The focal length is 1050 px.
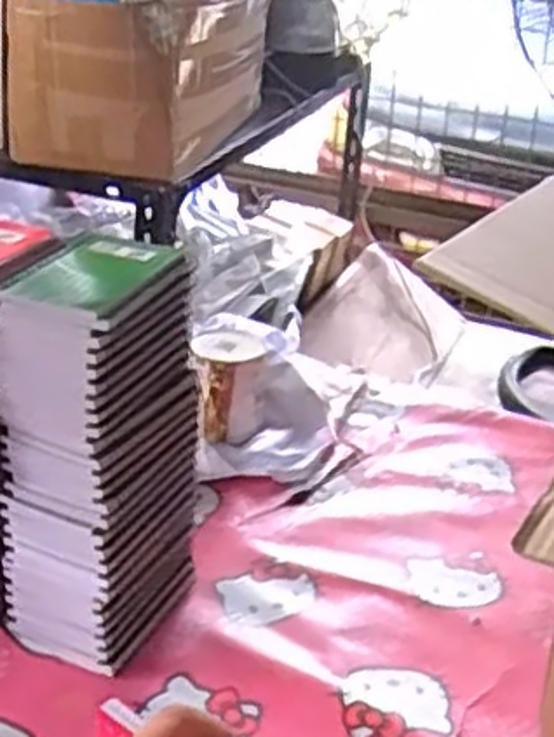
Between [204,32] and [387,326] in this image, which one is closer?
[204,32]

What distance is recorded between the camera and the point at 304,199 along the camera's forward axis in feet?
6.855

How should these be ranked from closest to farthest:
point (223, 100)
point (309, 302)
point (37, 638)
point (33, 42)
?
point (37, 638) < point (33, 42) < point (223, 100) < point (309, 302)

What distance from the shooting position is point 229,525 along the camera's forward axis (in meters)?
0.943

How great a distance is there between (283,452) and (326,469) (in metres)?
0.046

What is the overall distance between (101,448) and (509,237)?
1.055 feet

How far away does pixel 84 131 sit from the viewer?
1.247m

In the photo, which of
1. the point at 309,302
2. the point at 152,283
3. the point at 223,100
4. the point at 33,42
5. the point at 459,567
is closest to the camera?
the point at 152,283

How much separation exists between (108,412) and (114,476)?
0.051 meters

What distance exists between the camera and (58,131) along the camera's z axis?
1.257 meters

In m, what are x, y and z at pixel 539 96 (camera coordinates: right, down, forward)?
(0.540, -0.559, 2.136)

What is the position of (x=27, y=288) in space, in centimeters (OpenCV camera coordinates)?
(-17.0, -5.5, 71.1)

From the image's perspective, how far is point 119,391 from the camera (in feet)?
2.356

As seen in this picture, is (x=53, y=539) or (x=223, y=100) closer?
(x=53, y=539)

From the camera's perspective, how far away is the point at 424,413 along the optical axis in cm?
112.8

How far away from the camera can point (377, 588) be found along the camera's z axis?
35.08 inches

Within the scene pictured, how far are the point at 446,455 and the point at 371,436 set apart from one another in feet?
0.254

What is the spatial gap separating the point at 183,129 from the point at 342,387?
36.9 cm

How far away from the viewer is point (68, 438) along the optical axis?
28.14 inches

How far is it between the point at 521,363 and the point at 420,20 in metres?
0.704

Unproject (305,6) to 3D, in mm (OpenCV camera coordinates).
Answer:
(49, -608, 1722)

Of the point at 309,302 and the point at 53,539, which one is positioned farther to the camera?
the point at 309,302

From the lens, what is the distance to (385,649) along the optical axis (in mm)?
829
